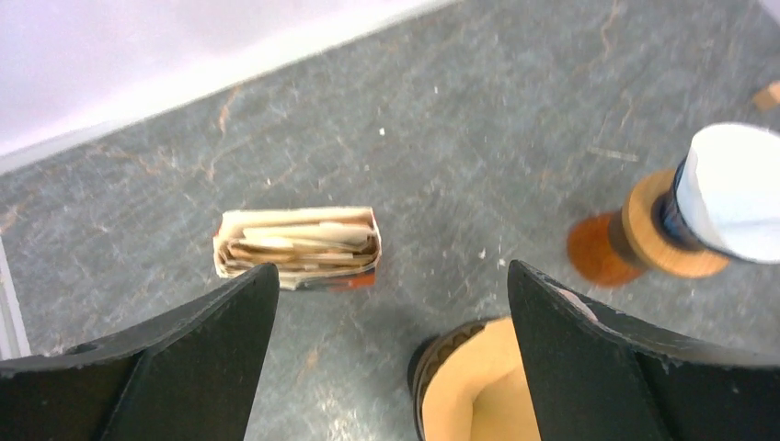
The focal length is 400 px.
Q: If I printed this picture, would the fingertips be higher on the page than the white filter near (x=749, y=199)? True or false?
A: false
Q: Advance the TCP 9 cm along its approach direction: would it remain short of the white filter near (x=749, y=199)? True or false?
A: true
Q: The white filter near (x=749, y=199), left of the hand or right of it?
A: right
